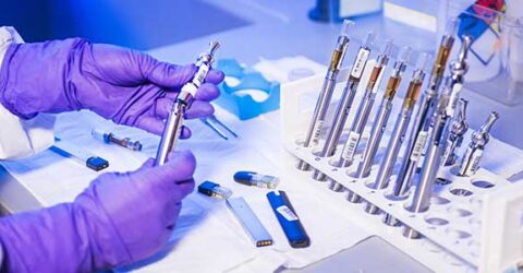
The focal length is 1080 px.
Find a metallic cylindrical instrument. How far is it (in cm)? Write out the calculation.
Pixel: (345, 103)
Edges: (317, 179), (372, 32)
Size in pixels = √((372 − 317)² + (179 − 32)²) = 157 px
Real size ≈ 14.5 cm
Depth = focal length × real size / size in pixels = 1080 × 14.5 / 157 = 99.7 cm
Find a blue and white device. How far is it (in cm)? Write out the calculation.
Pixel: (289, 220)
Edges: (272, 191), (304, 247)
Size in pixels = √((304 − 272)² + (247 − 191)²) = 64 px
Real size ≈ 5.5 cm
Depth = focal length × real size / size in pixels = 1080 × 5.5 / 64 = 92.8 cm
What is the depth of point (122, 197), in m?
0.861
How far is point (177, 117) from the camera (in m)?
0.937
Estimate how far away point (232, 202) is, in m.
0.967
